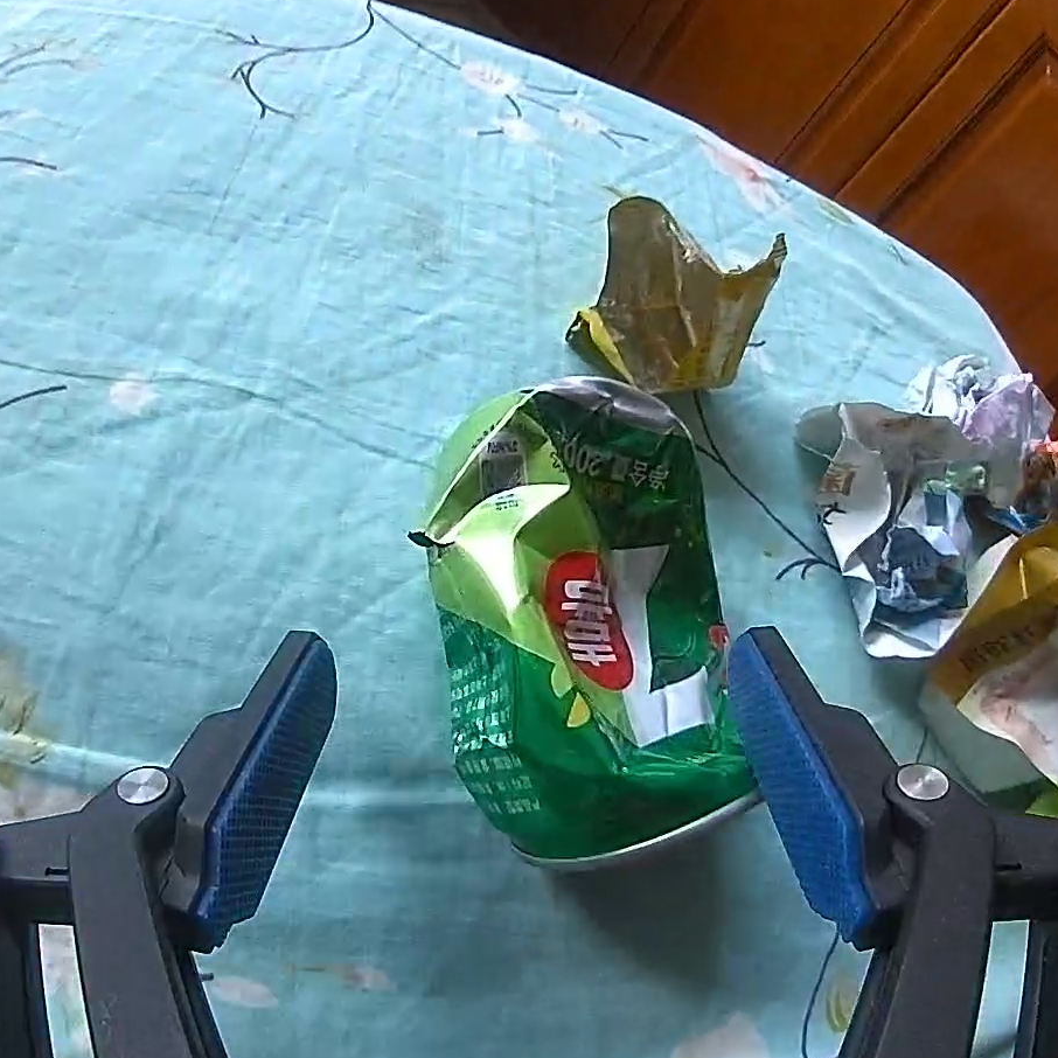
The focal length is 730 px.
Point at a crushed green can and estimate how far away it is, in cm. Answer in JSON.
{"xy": [594, 744], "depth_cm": 12.1}
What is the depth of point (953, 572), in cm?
21.3
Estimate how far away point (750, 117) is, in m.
0.934
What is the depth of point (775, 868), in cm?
17.2
